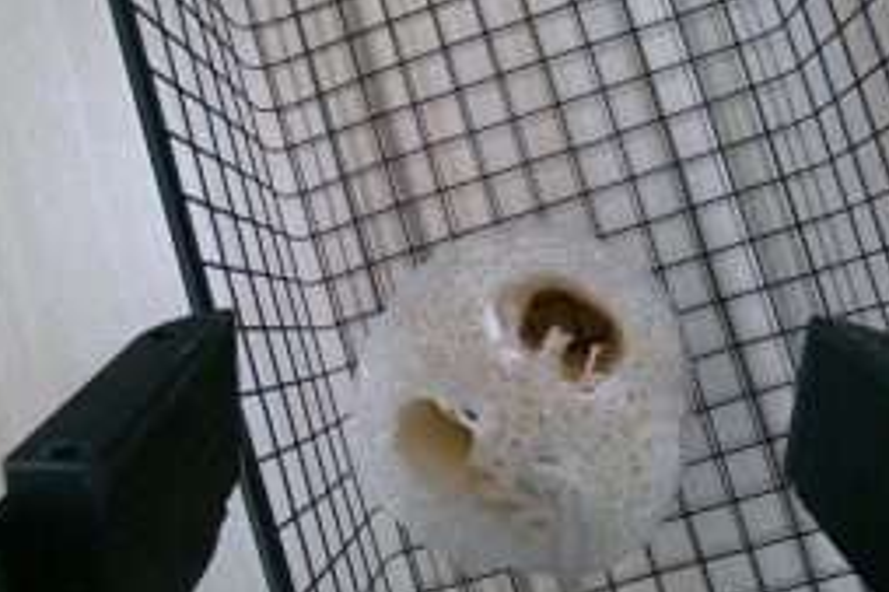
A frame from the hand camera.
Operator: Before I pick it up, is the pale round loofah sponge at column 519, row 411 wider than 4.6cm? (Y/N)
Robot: Y
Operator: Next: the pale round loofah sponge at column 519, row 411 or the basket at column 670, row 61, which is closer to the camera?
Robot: the pale round loofah sponge
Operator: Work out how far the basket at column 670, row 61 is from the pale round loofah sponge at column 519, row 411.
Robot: 12.7cm
